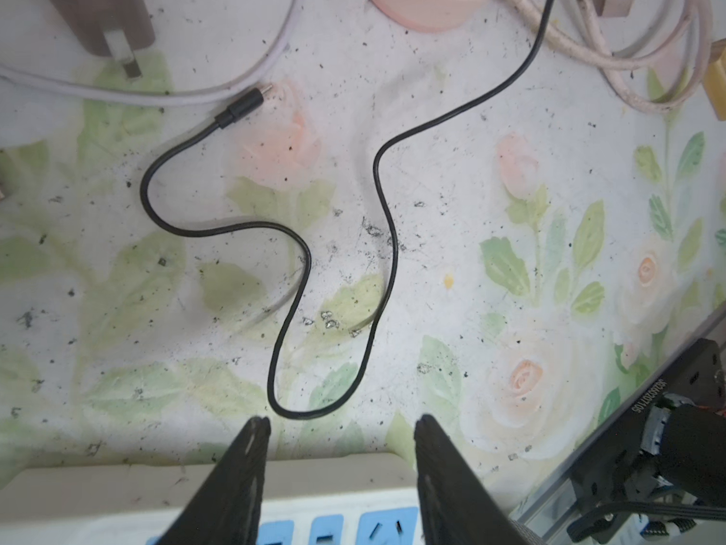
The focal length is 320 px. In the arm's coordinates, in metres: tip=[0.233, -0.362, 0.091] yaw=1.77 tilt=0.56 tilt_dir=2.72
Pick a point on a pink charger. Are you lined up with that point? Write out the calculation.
Pink charger: pixel (429, 3)
Going straight down, the gripper lands at: (287, 355)
Offset right in the picture ≈ 0.066 m
Offset up in the picture ≈ 0.166 m
Picture right, in the arm's axes = (cos(yaw), sin(yaw)) = (cos(1.77), sin(1.77)) = (-0.198, 0.980)
Picture up, in the arm's axes = (-sin(yaw), cos(yaw)) = (-0.980, -0.198)
Move = offset right × picture right + offset up × picture up = 0.066 × (-0.198, 0.980) + 0.166 × (-0.980, -0.198) = (-0.176, 0.032) m
Target = tip + move = (0.233, -0.362) + (-0.176, 0.032) = (0.057, -0.330) m
Length of the move = √((-0.176)² + 0.032²) = 0.179 m
Lined up (within 0.02 m)? 0.179 ≥ 0.02, so no
